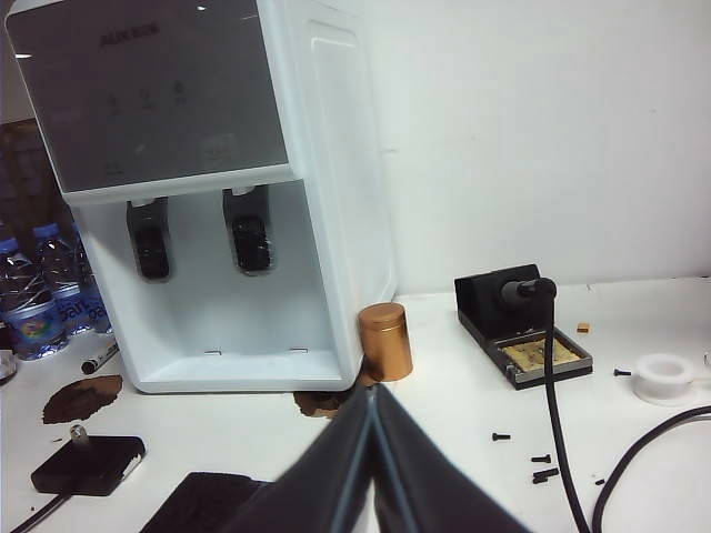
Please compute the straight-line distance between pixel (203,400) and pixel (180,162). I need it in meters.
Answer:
0.244
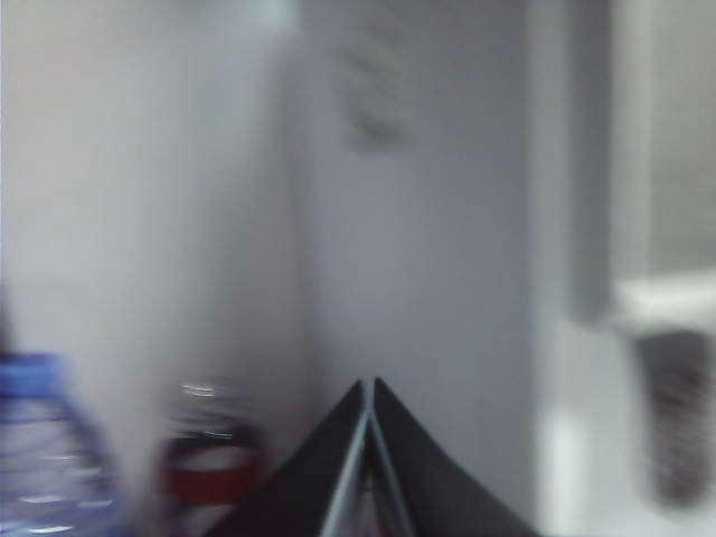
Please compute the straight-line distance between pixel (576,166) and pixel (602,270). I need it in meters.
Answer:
0.032
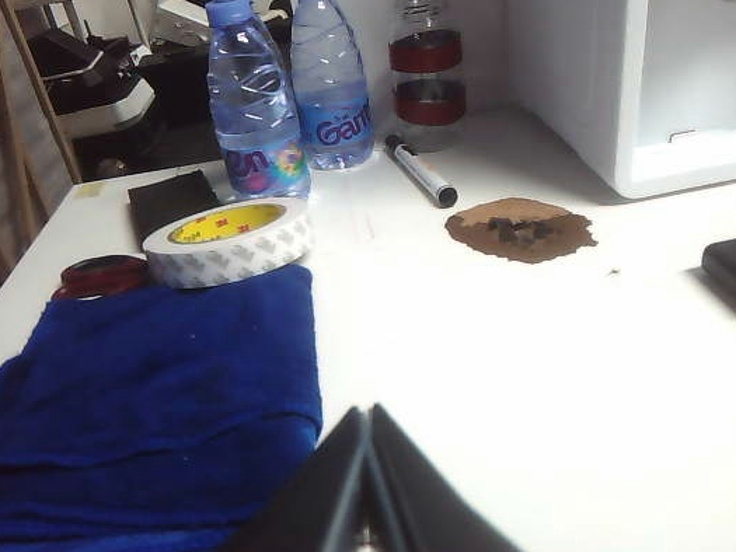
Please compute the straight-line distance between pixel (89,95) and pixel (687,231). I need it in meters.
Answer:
2.558
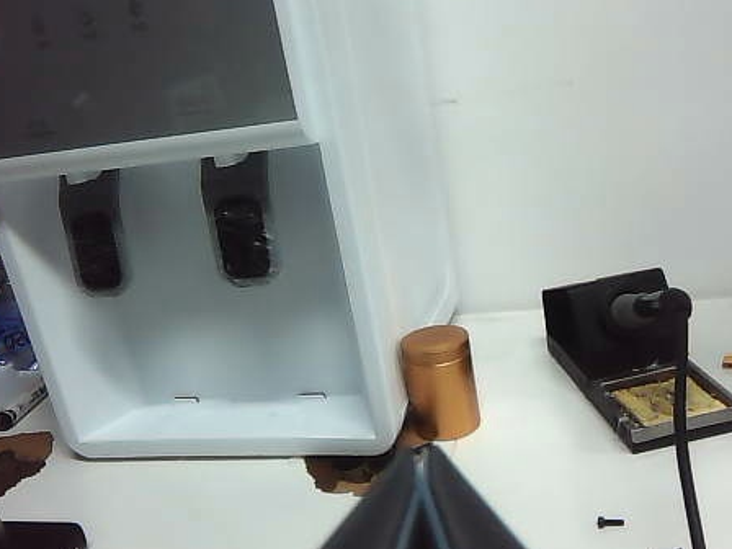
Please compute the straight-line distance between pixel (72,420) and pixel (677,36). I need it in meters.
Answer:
0.533
